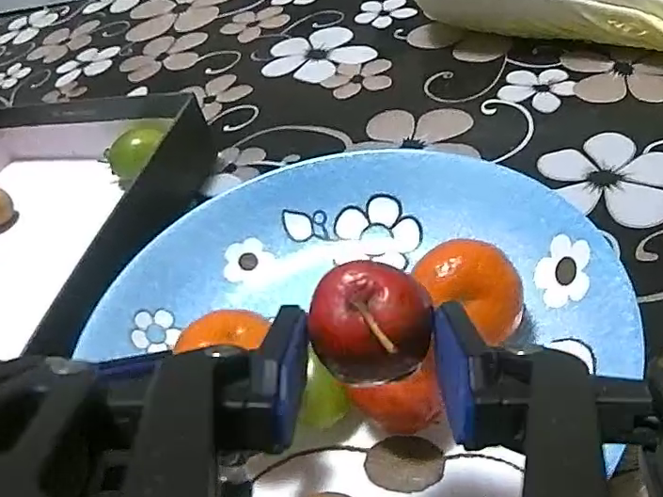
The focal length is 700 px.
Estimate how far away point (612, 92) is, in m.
0.369
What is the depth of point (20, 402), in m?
0.079
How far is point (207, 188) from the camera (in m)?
0.368
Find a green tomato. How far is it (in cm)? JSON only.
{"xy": [121, 155], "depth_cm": 36.9}
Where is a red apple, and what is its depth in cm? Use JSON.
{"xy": [367, 312], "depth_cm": 13.6}
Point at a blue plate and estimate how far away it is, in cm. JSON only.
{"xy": [258, 245], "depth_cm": 30.5}
